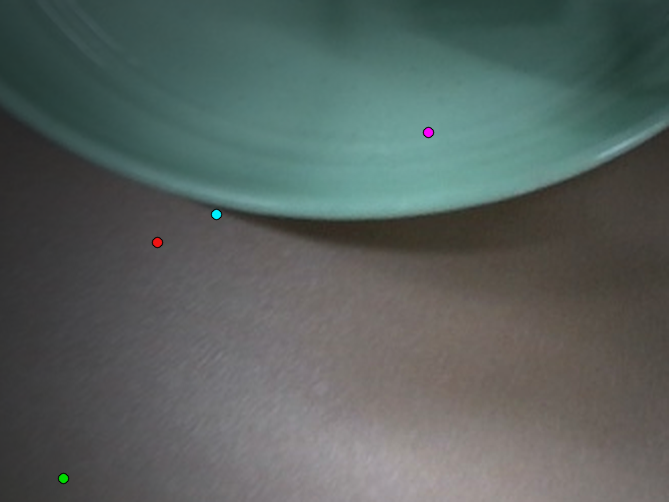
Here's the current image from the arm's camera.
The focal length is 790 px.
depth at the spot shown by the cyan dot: 16.2 cm
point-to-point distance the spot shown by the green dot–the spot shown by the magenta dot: 9.5 cm
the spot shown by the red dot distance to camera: 16.2 cm
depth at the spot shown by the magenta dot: 15.2 cm
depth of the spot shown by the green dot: 15.7 cm
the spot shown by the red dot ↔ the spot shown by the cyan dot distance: 1.3 cm
